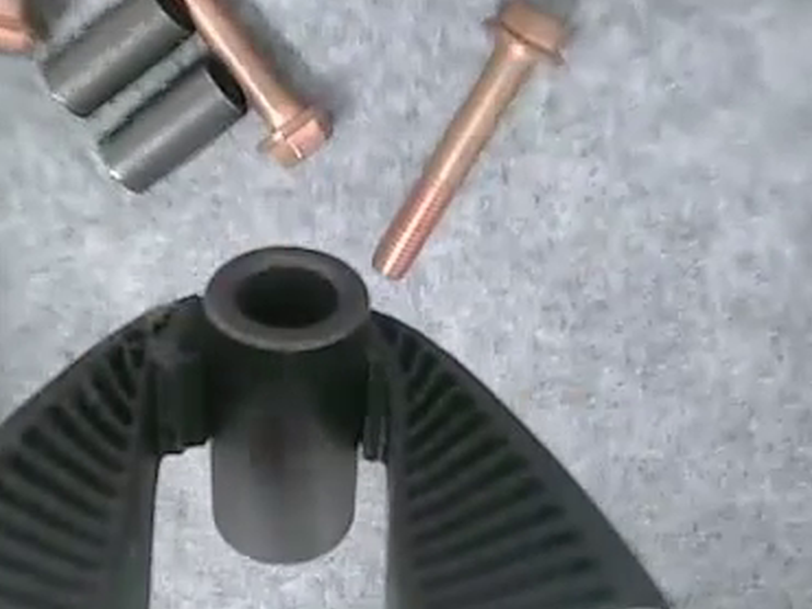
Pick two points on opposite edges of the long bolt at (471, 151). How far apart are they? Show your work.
True size ≈ 6.3 cm
Edge pixels: (430, 236), (540, 9)
Apparent size = √((540 − 430)² + (236 − 9)²) = 252 px
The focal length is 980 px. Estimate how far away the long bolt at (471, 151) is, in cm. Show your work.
Distance from the camera = focal length × true size / apparent size = 980 × 6.3 / 252 = 24.5 cm
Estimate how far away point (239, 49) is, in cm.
23.2
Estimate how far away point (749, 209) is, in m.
0.243
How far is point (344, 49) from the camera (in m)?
0.241
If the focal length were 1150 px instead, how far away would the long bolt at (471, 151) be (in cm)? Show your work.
Distance from the camera = focal length × true size / apparent size = 1150 × 6.3 / 252 = 28.8 cm
